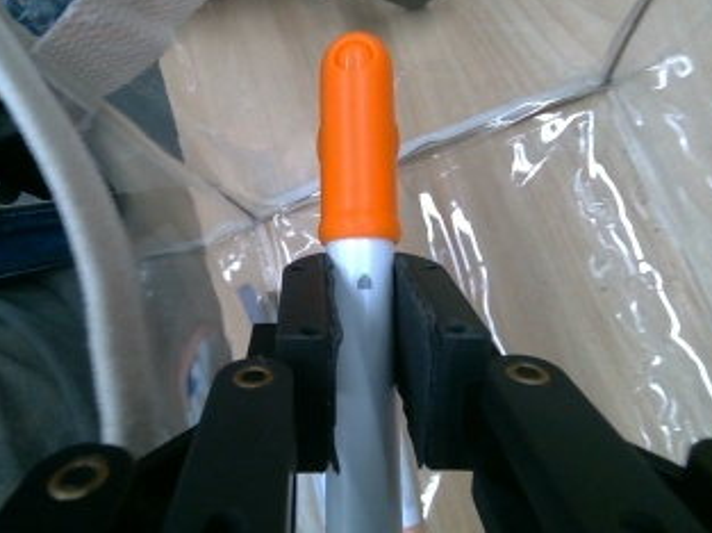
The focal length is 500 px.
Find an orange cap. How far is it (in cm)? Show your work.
Position in the image: (356, 130)
Opposite edges: (319, 138), (396, 136)
Span in the image = √((396 - 319)² + (138 - 136)²) = 77 px
Actual span ≈ 1.9 cm
Distance = focal length · actual span / span in the image = 500 · 1.9 / 77 = 12.3 cm
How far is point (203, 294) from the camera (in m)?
0.287
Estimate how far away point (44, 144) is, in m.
0.072
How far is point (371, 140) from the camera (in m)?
0.113
